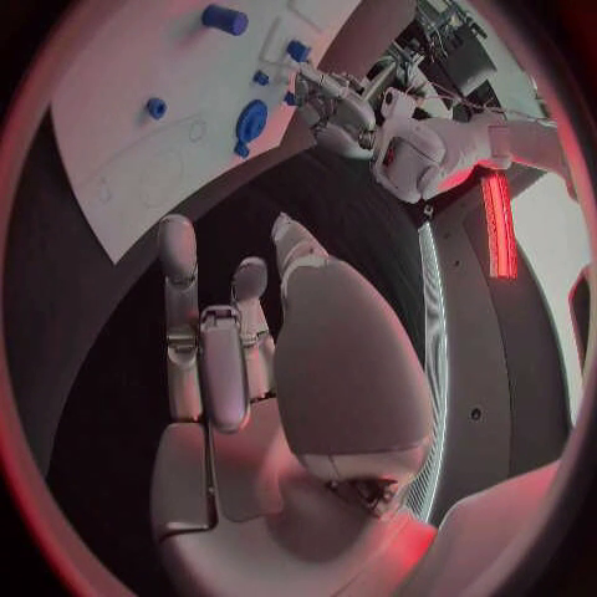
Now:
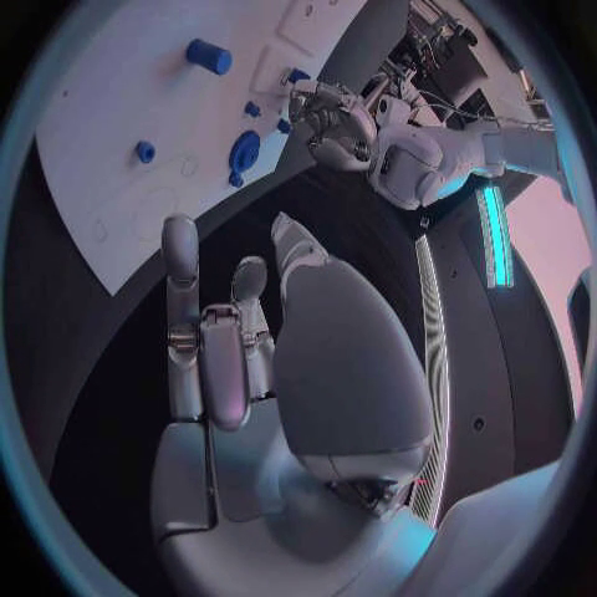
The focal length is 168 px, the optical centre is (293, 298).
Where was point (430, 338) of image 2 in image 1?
[431, 323]
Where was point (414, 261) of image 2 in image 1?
[417, 248]
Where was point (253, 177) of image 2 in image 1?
[258, 149]
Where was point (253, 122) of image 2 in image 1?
[261, 91]
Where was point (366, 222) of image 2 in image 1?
[369, 205]
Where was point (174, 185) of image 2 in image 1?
[181, 149]
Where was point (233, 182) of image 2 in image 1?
[239, 152]
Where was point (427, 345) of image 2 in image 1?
[427, 333]
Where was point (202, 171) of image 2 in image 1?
[209, 137]
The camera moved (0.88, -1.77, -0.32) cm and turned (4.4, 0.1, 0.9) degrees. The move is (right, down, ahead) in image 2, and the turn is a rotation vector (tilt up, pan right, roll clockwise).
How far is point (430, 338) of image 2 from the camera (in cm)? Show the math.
Match in image 1: (431, 323)
Lens distortion: too large to triangulate
Depth by eye ≈ 125.3 cm
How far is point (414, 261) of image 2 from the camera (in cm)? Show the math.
Match in image 1: (417, 248)
Lens distortion: too large to triangulate
Depth by eye ≈ 194.3 cm
